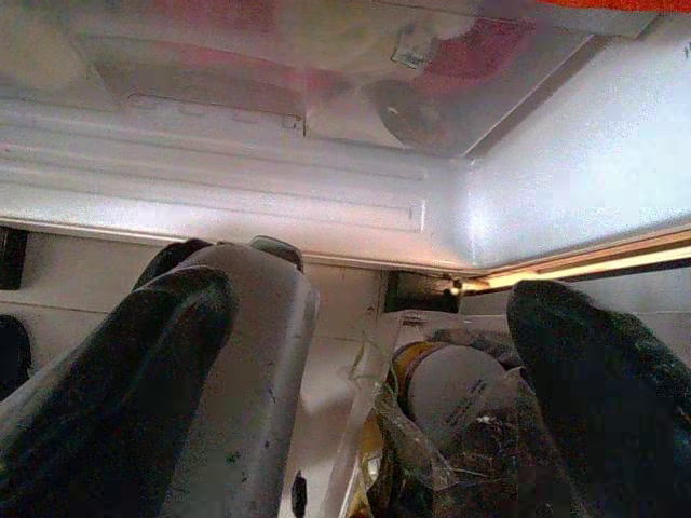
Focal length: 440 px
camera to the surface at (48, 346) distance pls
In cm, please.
Roughly 53.4 cm from the viewpoint.

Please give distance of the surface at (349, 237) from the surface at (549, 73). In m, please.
approx 0.238 m

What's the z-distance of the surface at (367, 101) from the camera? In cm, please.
Approximately 40.8 cm.

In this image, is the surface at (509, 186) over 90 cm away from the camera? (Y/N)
N.

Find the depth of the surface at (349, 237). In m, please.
0.469 m from the camera.

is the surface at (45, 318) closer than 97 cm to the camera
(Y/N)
Y.

